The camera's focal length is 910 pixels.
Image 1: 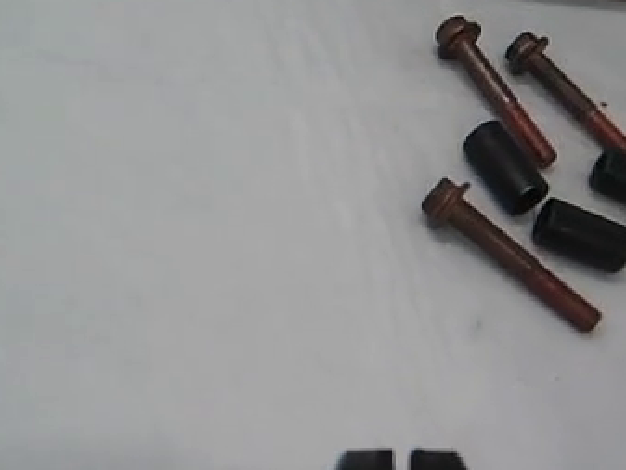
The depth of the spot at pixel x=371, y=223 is 34cm.
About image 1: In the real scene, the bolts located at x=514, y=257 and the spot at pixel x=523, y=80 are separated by 12cm, point to point.
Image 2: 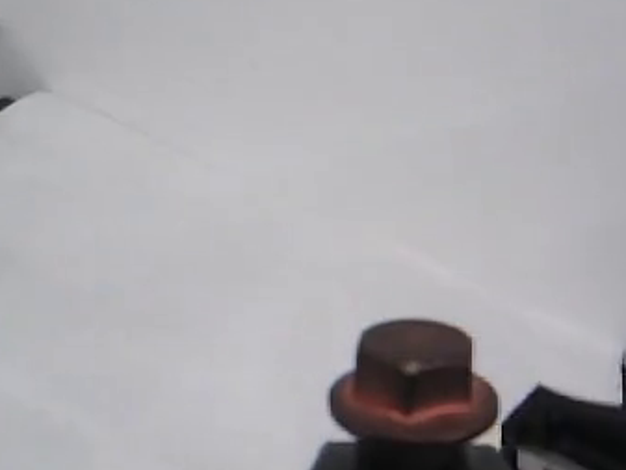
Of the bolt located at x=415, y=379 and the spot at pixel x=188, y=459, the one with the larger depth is the spot at pixel x=188, y=459.
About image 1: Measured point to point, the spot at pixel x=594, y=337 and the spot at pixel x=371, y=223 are 9cm apart.
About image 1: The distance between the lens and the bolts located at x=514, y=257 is 33cm.
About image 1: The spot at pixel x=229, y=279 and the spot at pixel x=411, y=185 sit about 9cm from each other.
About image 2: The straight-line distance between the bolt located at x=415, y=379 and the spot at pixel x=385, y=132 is 65cm.
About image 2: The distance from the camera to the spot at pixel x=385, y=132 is 74cm.
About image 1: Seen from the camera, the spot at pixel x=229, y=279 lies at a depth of 31cm.
